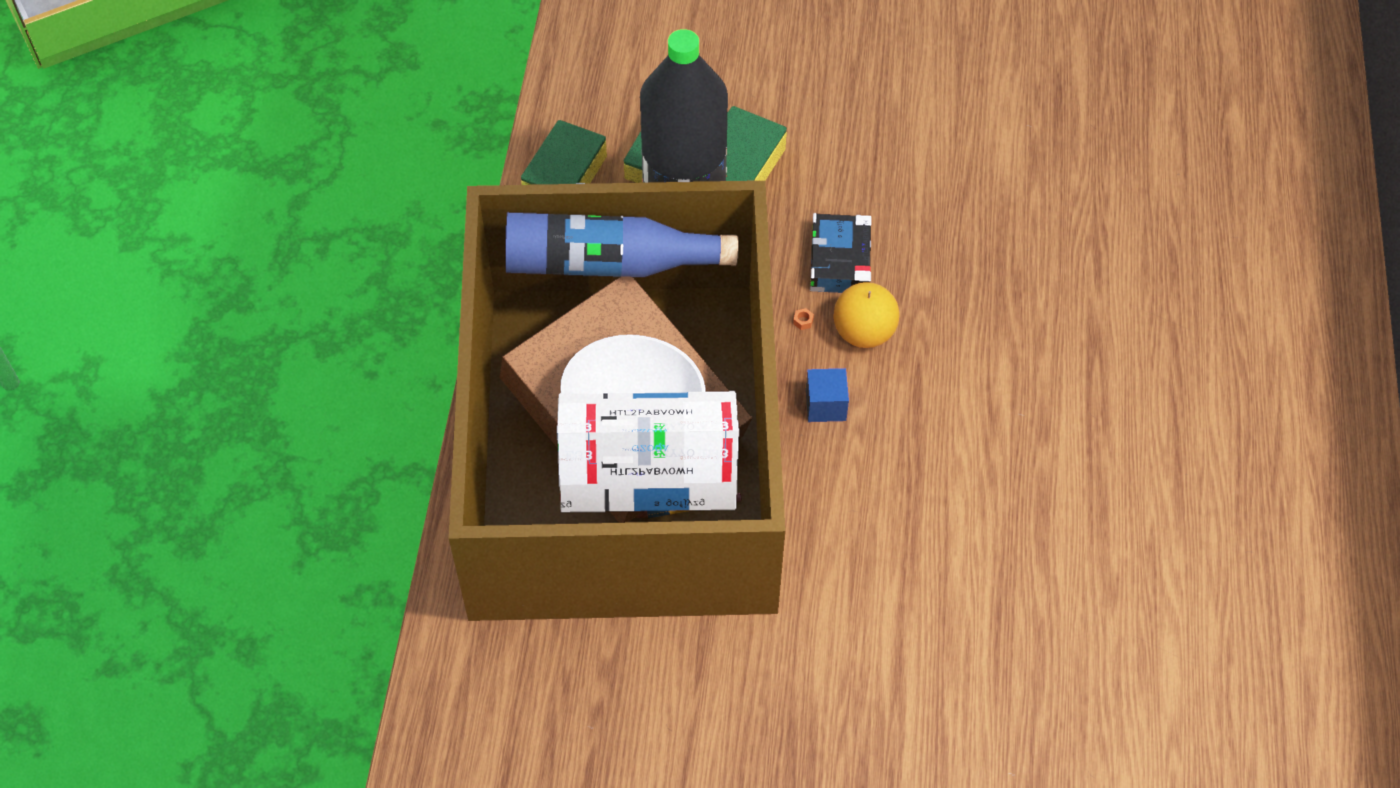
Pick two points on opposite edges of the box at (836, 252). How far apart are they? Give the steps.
Real size ~ 6.4 cm
Endpoints: (811, 252), (870, 254)
Size in the image = sqrt((870 - 811)**2 + (254 - 252)**2) = 59 px
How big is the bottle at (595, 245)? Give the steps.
Real size ~ 23.1 cm
Endpoints: (506, 242), (737, 250)
Size in the image = sqrt((737 - 506)**2 + (250 - 242)**2) = 231 px
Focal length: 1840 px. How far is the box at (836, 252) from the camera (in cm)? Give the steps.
Distance = focal length * real size / size in the image = 1840 * 6.4 / 59 = 199.6 cm
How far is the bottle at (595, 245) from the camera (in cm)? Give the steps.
Distance = focal length * real size / size in the image = 1840 * 23.1 / 231 = 184.0 cm
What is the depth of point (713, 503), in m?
1.695
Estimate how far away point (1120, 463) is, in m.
1.880
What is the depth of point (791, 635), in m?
1.777
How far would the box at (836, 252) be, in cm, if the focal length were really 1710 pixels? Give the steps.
Distance = focal length * real size / size in the image = 1710 * 6.4 / 59 = 185.5 cm
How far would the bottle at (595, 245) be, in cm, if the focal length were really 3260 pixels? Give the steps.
Distance = focal length * real size / size in the image = 3260 * 23.1 / 231 = 326.0 cm
